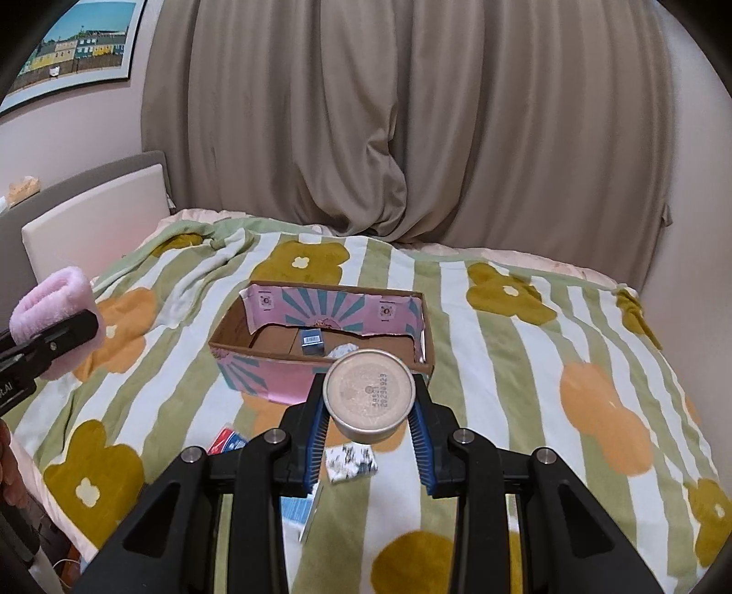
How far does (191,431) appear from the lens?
12.22 inches

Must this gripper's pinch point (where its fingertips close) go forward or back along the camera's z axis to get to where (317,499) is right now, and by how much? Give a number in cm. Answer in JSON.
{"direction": "forward", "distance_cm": 13.5}

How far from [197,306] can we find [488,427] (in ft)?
1.97

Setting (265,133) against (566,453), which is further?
(265,133)

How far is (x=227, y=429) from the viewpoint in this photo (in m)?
0.30

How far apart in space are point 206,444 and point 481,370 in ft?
1.42

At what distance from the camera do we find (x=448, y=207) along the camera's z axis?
81.6 centimetres

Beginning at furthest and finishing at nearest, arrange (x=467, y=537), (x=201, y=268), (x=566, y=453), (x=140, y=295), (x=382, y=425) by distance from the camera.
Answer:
(x=201, y=268)
(x=140, y=295)
(x=566, y=453)
(x=382, y=425)
(x=467, y=537)

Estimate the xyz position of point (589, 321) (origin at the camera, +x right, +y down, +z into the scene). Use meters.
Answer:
(0.577, 0.035, 0.550)

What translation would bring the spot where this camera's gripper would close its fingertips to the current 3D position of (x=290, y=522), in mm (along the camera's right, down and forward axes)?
(-82, 193, 96)

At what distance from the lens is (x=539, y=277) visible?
0.69m

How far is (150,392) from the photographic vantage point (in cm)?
34.5

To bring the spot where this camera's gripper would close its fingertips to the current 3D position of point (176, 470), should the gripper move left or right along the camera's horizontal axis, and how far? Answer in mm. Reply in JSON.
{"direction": "left", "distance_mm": 51}

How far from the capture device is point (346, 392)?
94 millimetres

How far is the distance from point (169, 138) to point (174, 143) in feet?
0.14

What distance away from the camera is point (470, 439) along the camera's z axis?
6.9cm

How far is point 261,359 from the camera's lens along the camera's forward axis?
1.071 feet

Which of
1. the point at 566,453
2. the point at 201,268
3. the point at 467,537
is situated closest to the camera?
the point at 467,537

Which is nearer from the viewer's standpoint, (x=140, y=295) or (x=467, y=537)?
(x=467, y=537)

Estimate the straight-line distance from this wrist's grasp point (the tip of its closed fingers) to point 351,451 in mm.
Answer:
222

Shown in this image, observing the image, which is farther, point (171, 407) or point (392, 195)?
point (392, 195)

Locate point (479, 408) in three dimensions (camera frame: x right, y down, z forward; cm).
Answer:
(16.7, 14.8, 36.8)

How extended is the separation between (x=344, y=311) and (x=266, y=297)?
0.457ft

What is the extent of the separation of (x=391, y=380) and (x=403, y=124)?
0.83 meters

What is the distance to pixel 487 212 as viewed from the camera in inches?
32.71

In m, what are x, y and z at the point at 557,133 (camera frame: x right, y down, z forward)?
(0.580, -0.530, 0.564)

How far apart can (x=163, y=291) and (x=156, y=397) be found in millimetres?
272
